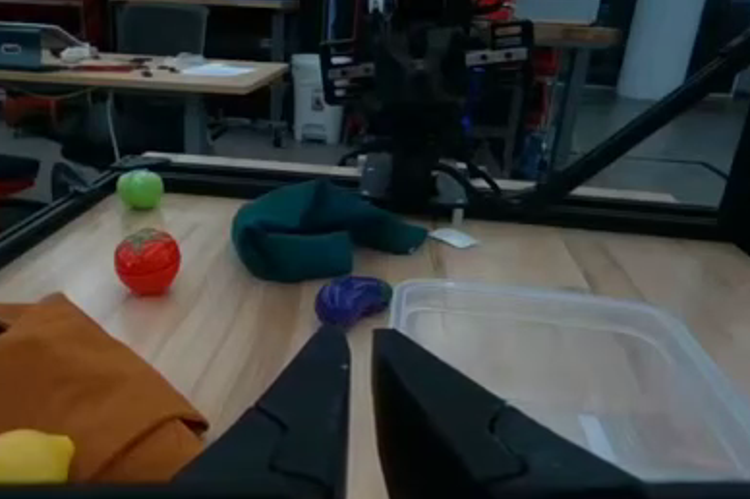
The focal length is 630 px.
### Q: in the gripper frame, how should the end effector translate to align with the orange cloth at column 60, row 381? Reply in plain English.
About 146 millimeters left and 130 millimeters down.

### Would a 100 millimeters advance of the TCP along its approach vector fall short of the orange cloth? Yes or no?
Yes

